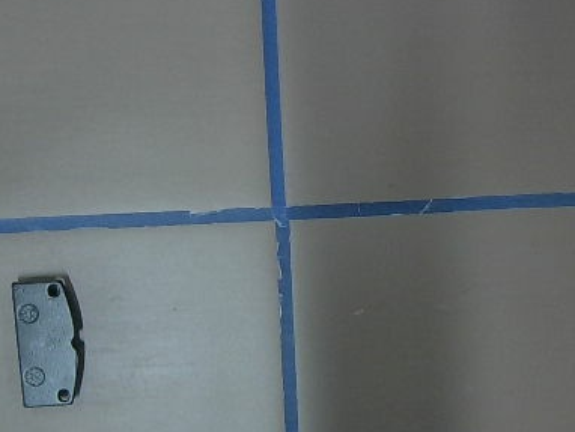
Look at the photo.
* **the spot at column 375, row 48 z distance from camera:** 481 mm
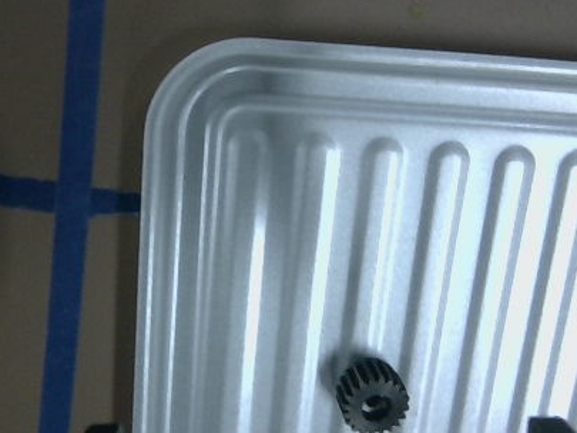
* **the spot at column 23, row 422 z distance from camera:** 217 mm
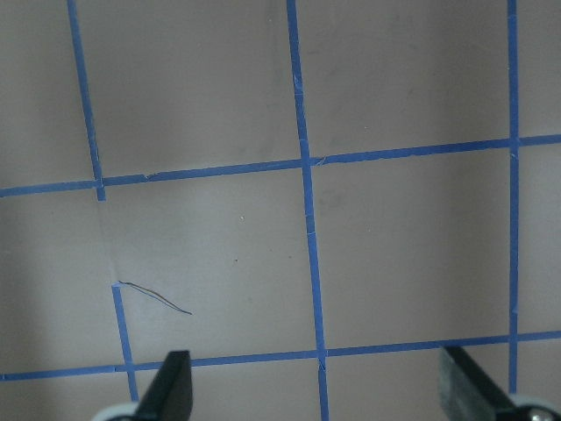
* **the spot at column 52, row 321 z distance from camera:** 516 mm
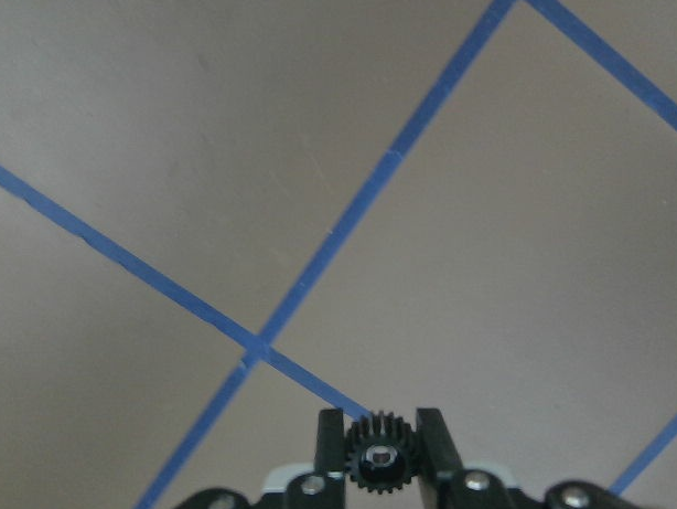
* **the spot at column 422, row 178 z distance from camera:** 278 mm
